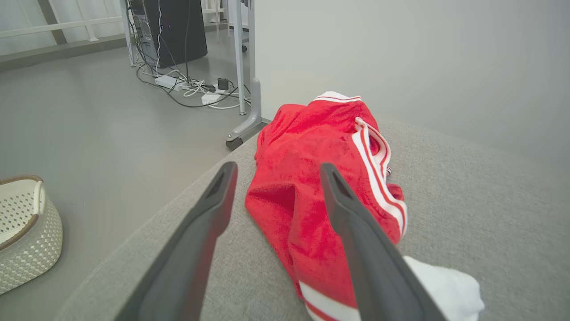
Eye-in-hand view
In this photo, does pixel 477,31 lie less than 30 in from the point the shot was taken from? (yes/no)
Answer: Yes
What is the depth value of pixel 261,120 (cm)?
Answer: 103.2 cm
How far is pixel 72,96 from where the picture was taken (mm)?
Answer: 1422 mm
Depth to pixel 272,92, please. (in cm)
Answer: 89.2 cm
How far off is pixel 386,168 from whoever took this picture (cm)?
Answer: 26.2 cm
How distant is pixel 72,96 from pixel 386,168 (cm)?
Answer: 199.2 cm
